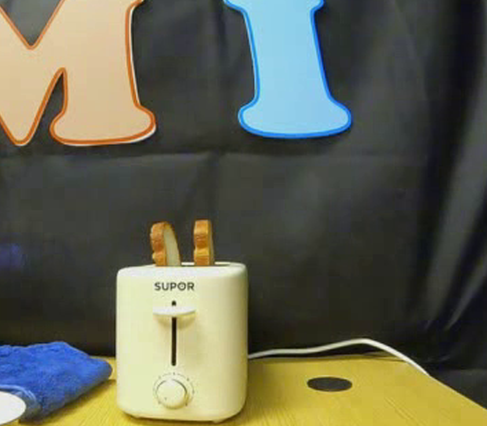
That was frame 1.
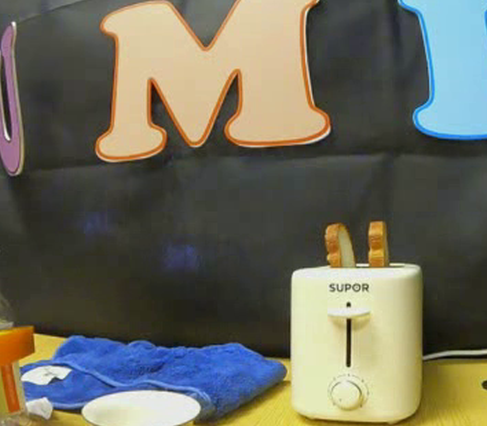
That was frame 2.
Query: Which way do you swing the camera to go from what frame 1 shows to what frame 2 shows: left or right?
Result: left
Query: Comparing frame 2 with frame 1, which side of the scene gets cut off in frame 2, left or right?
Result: right
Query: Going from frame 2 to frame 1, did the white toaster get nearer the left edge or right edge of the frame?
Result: left edge
